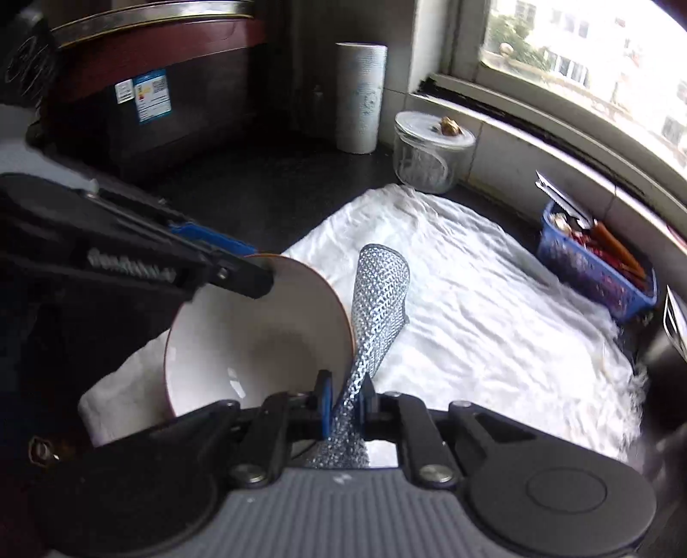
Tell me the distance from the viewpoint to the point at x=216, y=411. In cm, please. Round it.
8cm
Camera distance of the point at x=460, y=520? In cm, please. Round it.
4cm
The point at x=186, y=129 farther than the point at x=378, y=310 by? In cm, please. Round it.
20cm
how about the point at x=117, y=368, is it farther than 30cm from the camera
no
